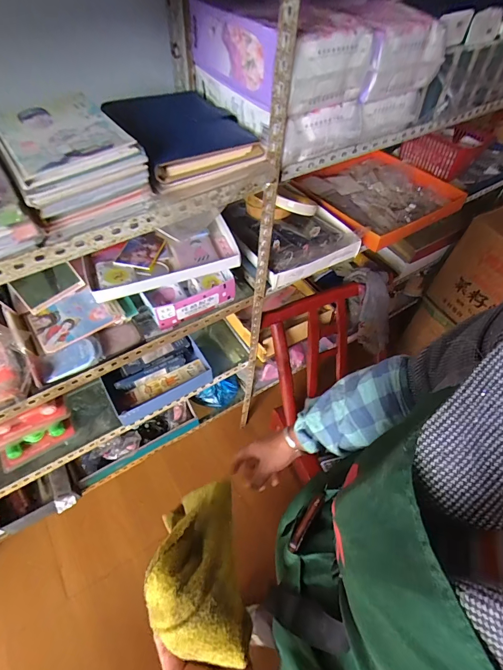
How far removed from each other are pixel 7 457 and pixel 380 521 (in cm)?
89.3

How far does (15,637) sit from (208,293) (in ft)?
3.77

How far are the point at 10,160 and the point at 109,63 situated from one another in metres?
0.37

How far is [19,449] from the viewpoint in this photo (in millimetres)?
820

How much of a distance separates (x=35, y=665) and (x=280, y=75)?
4.920 feet

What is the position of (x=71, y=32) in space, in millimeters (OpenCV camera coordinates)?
(-309, -519, 610)

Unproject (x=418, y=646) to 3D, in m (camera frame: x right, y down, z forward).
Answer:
(0.077, 0.143, 0.163)

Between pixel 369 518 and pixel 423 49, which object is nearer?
pixel 369 518

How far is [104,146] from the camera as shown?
41.8cm

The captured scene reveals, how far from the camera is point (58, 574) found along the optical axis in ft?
3.65

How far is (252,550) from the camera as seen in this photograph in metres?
1.22

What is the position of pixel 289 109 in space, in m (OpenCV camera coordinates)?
(0.052, -0.308, 0.485)

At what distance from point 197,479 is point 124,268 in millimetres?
898

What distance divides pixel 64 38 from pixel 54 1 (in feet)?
0.16

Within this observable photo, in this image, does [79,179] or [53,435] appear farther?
[53,435]

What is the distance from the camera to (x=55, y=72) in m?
0.67

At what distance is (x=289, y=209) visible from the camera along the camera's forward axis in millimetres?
842

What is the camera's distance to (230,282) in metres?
0.74

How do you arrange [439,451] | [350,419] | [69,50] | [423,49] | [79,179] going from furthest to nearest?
[69,50], [423,49], [350,419], [79,179], [439,451]

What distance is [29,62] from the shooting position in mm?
664

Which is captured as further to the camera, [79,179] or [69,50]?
[69,50]

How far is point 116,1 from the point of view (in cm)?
55.6

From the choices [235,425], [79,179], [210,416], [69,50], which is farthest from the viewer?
[235,425]
